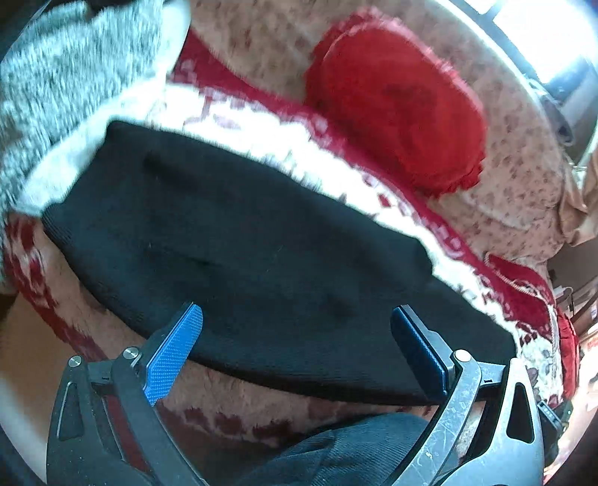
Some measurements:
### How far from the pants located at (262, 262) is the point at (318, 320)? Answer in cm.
5.0cm.

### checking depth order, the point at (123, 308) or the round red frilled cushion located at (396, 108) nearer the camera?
The point at (123, 308).

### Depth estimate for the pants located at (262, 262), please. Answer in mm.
140mm.

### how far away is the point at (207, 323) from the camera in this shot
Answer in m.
0.116m.

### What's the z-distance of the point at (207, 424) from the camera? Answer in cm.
12.4cm.

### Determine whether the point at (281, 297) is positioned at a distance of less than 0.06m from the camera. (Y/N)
N.

